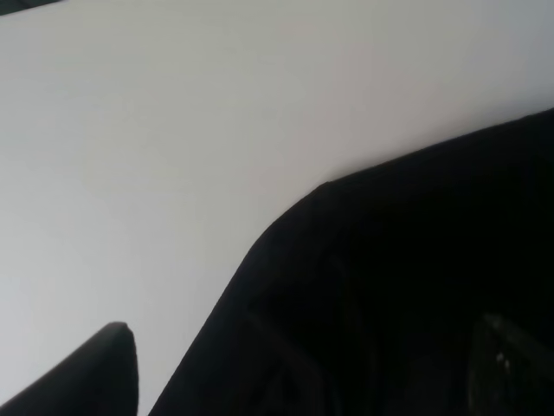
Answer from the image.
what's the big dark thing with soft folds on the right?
It looks like a piece of black cloth.
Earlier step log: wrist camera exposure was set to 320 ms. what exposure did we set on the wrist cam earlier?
It was set to 320 ms.
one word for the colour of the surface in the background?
White
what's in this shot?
A dark, folded piece of fabric lies against a plain pale surface, with dark gripper tips at the bottom edge.
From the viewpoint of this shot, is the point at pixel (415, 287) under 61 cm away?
yes
